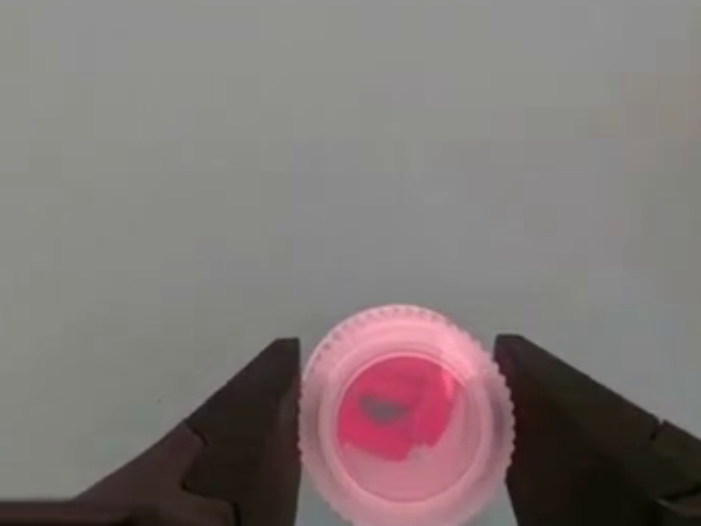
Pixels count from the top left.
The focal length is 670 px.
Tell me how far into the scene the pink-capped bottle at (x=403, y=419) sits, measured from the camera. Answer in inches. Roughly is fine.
4 inches
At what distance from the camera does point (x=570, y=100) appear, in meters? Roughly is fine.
0.17 meters
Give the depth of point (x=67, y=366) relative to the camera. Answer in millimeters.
155 millimeters
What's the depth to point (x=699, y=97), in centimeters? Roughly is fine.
17 centimeters
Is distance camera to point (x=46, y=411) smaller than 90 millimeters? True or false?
false
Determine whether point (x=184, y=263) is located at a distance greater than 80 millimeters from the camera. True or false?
true
